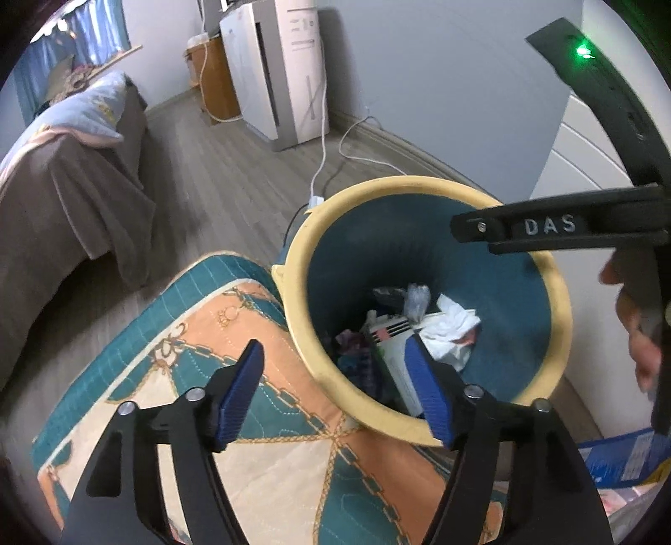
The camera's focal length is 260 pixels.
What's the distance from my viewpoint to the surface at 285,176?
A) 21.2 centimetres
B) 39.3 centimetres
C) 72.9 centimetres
C
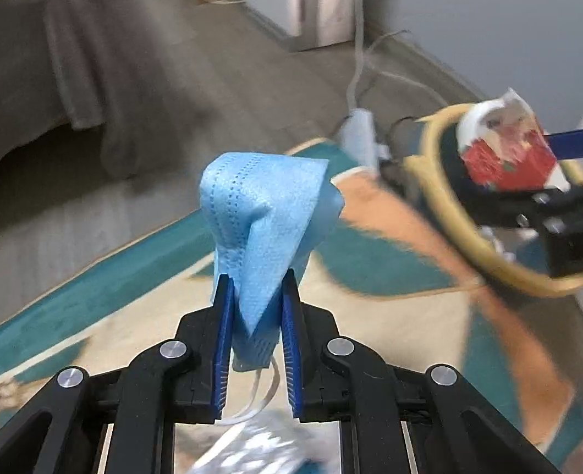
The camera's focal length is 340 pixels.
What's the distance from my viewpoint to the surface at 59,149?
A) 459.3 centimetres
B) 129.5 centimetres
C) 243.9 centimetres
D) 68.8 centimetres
D
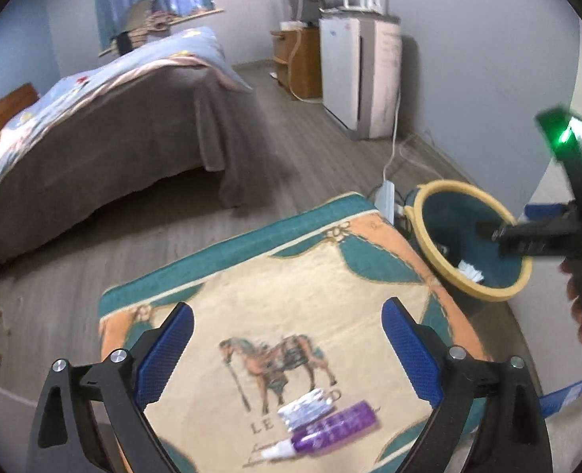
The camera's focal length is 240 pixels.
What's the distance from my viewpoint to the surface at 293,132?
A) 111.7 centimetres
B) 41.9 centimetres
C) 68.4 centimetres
A
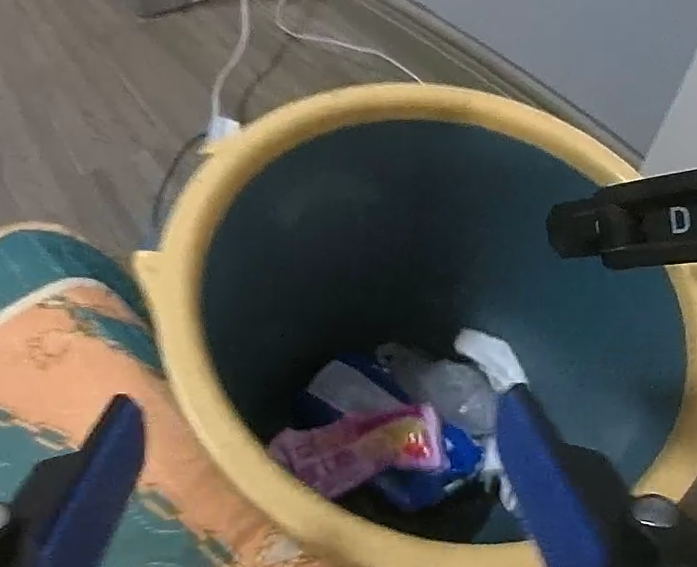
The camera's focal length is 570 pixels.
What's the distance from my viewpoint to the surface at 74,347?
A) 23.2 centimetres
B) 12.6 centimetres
A
